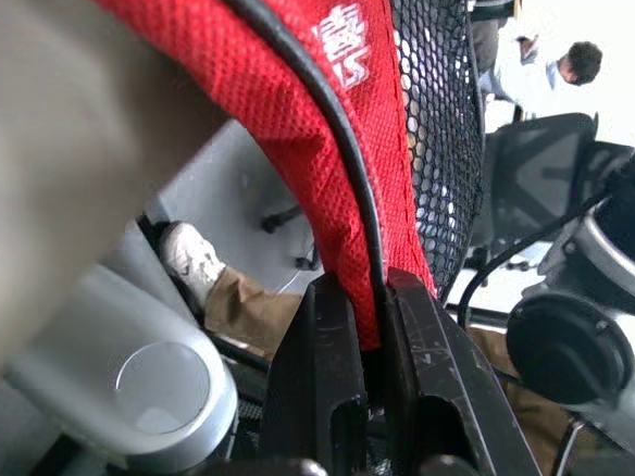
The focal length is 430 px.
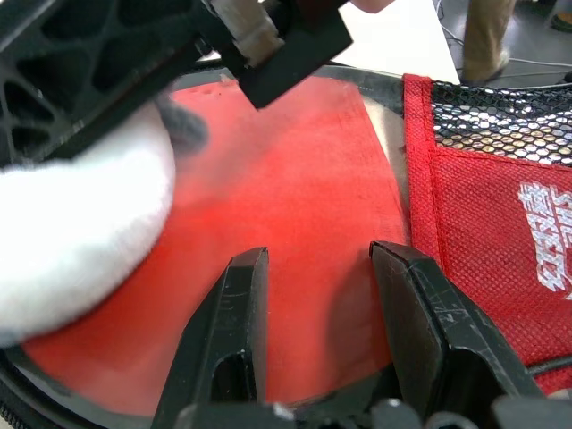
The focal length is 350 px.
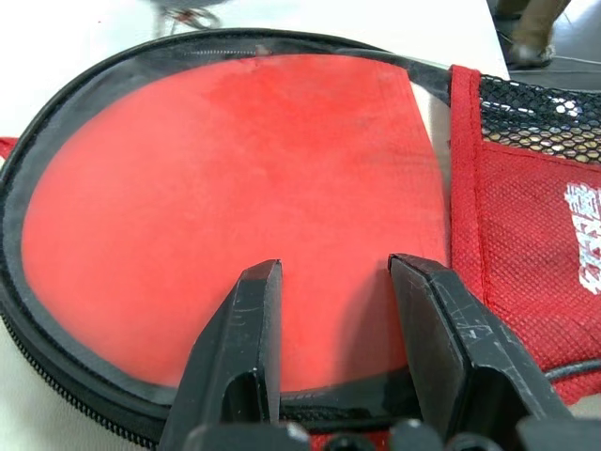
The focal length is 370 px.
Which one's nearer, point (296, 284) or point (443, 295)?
Point (443, 295).
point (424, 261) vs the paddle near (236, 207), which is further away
The paddle near (236, 207).
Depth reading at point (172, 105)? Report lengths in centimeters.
14.4 cm.
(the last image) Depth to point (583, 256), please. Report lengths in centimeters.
10.5 cm.
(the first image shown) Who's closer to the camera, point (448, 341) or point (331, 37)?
Point (448, 341).
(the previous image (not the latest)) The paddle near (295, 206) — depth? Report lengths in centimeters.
12.0 cm.
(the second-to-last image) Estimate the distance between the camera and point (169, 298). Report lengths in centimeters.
9.8 cm.
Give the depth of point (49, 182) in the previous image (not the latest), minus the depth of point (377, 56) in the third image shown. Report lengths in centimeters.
-8.1 cm.
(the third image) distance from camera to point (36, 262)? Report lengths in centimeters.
10.5 cm.
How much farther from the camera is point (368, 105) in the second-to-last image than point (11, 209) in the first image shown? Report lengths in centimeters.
7.4 cm.
